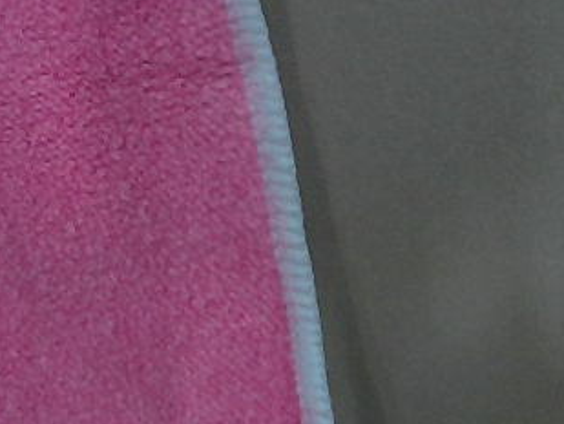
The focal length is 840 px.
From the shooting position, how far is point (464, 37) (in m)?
0.150

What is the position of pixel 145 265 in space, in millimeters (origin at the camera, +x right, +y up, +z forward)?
(-28, -11, 168)

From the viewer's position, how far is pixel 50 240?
173 millimetres

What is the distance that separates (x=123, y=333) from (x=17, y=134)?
0.047 metres

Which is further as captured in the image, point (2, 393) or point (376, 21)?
point (2, 393)

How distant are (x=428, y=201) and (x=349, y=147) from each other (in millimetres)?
17

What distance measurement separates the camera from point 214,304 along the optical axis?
0.165 metres

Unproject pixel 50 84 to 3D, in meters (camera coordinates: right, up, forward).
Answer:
(-0.048, 0.026, 0.169)

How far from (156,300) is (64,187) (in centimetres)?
3.0

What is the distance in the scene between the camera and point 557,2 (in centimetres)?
14.6

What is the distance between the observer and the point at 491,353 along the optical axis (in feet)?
0.511

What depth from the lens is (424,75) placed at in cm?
15.3

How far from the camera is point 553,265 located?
151 millimetres

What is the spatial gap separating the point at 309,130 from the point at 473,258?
3.7 cm

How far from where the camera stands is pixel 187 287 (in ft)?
0.546

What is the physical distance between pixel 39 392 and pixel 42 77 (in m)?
0.067

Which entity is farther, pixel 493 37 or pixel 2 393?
pixel 2 393

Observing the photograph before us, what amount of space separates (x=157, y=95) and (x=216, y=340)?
4.9cm

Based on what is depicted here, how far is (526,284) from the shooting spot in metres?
0.153

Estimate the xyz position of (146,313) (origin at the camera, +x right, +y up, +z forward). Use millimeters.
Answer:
(-27, -20, 169)
